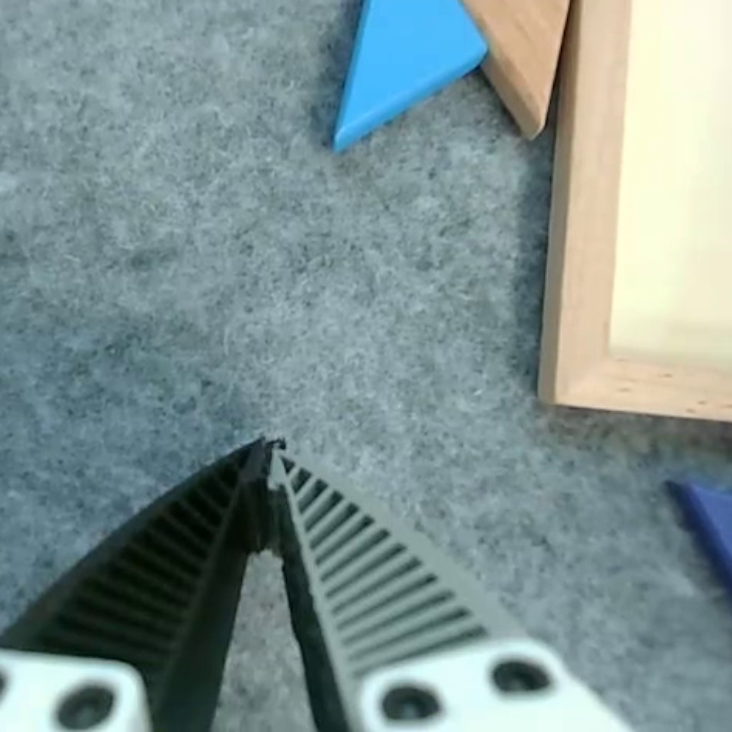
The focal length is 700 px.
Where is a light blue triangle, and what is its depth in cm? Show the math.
Location: (419, 40)
Edge pixels: (362, 17), (414, 103)
Apparent size = √((414 − 362)² + (103 − 17)²) = 100 px
True size ≈ 1.8 cm
Depth = focal length × true size ÷ apparent size = 700 × 1.8 ÷ 100 = 12.6 cm
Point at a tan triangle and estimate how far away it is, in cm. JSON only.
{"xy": [522, 22], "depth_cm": 13.1}
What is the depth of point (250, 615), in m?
0.131
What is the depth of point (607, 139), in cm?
13.1
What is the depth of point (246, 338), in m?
0.135
